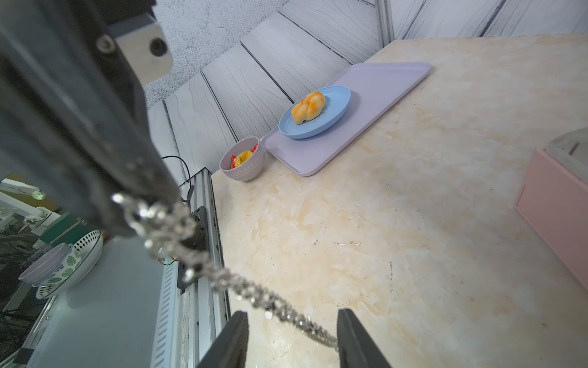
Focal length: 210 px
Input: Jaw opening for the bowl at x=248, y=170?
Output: I'd say 10.2 cm.
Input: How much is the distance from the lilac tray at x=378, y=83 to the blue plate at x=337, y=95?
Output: Roughly 9.8 cm.
